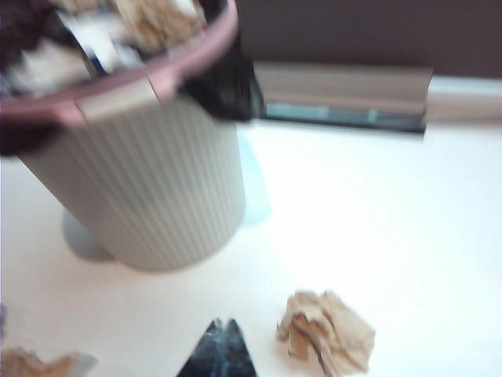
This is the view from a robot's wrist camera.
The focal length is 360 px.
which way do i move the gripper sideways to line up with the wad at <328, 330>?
right
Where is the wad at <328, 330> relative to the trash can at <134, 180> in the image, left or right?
right
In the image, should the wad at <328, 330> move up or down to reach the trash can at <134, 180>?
up
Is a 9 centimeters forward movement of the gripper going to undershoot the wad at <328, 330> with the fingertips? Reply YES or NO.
YES
